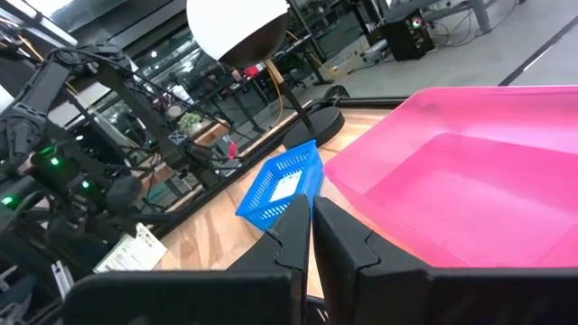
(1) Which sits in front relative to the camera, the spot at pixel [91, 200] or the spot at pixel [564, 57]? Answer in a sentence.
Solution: In this photo, of the spot at pixel [91, 200] and the spot at pixel [564, 57], the one closer to the camera is the spot at pixel [91, 200].
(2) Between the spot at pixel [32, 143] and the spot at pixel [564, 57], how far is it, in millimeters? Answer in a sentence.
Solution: The spot at pixel [32, 143] lies at a distance from the spot at pixel [564, 57] of about 2661 millimetres.
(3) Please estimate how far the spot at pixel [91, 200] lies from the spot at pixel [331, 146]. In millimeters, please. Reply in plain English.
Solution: Straight-line distance, the spot at pixel [91, 200] to the spot at pixel [331, 146]: 450 millimetres.
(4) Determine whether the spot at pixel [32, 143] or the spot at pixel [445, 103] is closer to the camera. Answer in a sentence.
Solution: Weighing the spot at pixel [32, 143] against the spot at pixel [445, 103] for camera distance, the nearer is the spot at pixel [445, 103].
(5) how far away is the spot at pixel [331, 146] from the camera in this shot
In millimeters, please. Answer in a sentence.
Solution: The spot at pixel [331, 146] appears at a camera distance of 585 millimetres.
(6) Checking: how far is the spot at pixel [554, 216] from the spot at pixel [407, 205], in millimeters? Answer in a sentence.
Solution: The actual distance between the spot at pixel [554, 216] and the spot at pixel [407, 205] is close to 128 millimetres.
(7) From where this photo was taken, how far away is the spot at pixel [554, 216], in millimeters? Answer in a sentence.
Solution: From the lens, the spot at pixel [554, 216] is about 232 millimetres away.
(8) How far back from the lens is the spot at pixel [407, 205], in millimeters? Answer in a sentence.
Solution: The camera's distance to the spot at pixel [407, 205] comes out to 335 millimetres.
